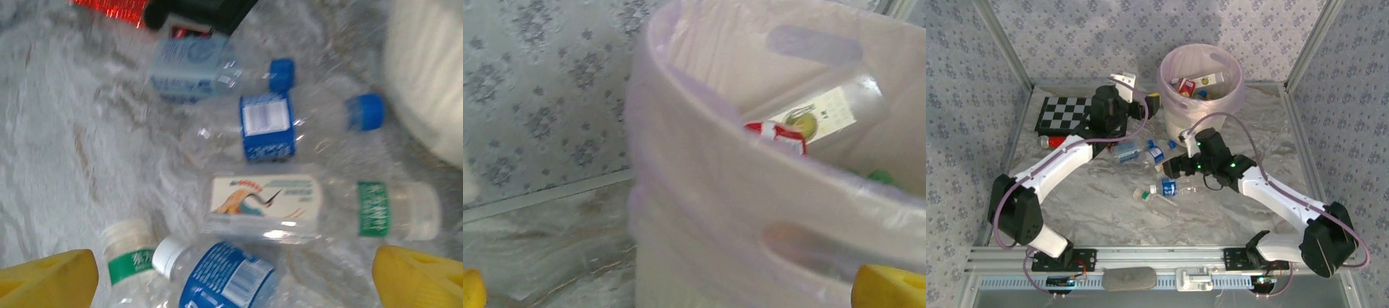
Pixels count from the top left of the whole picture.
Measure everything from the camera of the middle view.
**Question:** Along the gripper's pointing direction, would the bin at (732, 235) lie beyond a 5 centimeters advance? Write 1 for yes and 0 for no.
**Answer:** 1

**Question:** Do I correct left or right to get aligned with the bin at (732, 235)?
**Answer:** Measured against the claw, the bin at (732, 235) lies right.

